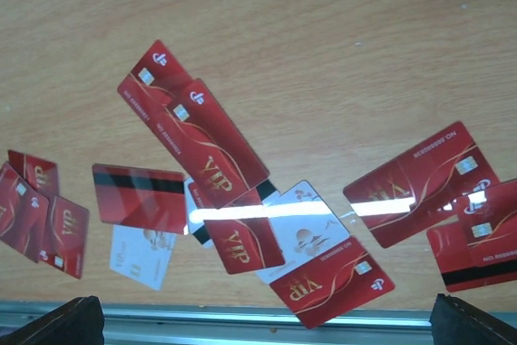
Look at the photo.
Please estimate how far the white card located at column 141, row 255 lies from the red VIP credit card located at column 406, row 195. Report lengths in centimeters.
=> 23.0cm
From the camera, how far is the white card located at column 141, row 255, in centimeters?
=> 32.1cm
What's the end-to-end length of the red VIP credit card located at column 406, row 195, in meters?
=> 0.084m
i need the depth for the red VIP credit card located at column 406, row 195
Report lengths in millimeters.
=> 238mm
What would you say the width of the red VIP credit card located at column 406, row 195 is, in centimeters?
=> 5.4cm
